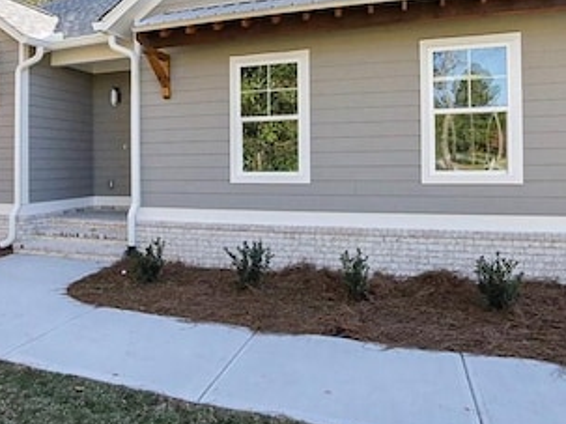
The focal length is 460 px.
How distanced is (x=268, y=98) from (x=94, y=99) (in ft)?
15.4

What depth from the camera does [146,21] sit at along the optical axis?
6.17m

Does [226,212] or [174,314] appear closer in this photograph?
[174,314]

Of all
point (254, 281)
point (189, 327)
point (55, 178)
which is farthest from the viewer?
point (55, 178)

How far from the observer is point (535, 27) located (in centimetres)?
537

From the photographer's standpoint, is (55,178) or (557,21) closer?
(557,21)

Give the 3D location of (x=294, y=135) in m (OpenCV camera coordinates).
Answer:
(0.14, -1.12, 6.40)

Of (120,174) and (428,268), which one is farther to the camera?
(120,174)

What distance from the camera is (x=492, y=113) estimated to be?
5.66 m

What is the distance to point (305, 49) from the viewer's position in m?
6.13

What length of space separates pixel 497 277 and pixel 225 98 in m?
4.21

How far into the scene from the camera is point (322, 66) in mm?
6106

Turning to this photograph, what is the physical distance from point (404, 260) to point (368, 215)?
717 millimetres

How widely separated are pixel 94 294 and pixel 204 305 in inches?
58.1

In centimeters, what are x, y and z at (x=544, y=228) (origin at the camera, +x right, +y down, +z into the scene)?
(309, 16, 567)

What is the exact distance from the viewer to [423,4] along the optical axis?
5151 mm

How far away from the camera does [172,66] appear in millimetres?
6752

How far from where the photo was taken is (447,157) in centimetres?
589

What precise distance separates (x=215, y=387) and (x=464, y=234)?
146 inches

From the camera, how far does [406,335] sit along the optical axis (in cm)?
467

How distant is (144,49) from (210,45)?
99cm

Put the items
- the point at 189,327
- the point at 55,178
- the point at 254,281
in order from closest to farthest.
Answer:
the point at 189,327 < the point at 254,281 < the point at 55,178

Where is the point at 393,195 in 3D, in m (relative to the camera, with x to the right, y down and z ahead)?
(1.42, -0.26, 6.08)
